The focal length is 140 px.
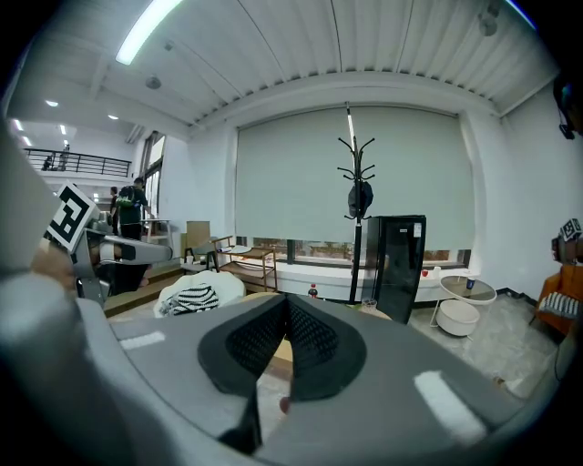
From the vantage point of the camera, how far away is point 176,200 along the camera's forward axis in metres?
2.195

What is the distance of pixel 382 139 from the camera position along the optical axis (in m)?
1.248

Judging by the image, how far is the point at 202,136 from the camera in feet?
6.221

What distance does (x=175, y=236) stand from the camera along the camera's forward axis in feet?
6.788

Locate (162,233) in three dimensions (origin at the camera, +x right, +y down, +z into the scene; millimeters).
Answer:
(-2317, 149, 2008)

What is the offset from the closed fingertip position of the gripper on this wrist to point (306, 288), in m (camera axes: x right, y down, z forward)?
(0.208, 0.673, 1.374)

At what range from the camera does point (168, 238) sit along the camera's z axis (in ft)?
6.488

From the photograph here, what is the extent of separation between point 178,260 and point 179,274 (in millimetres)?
357

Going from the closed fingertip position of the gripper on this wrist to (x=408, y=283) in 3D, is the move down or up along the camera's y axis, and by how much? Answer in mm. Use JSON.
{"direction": "down", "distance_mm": 392}

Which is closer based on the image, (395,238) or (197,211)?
(395,238)

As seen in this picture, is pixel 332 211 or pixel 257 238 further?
pixel 257 238

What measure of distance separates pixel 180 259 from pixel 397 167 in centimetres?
346.4

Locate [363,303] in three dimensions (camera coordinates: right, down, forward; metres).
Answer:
(0.432, 0.451, 0.674)

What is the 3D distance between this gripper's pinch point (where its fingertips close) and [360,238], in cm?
107.1

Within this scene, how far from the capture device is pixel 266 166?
174.3 centimetres

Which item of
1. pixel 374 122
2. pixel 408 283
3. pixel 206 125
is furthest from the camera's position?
pixel 206 125

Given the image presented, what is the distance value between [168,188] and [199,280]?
2355 millimetres

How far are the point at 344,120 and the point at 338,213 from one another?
3.798 feet

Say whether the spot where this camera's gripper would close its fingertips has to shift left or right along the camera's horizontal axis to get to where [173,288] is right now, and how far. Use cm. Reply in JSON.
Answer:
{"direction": "left", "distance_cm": 108.5}

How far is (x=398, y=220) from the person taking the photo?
0.834m

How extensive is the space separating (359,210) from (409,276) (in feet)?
2.114

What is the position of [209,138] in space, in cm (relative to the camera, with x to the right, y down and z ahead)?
(-129.8, -141.2, 184.4)

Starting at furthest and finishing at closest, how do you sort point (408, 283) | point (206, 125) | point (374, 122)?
point (206, 125) → point (374, 122) → point (408, 283)

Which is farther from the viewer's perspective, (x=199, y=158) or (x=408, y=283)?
(x=199, y=158)

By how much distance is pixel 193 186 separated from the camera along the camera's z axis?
1993 mm

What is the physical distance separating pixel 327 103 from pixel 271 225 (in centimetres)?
176.9

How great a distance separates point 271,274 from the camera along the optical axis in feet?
5.208
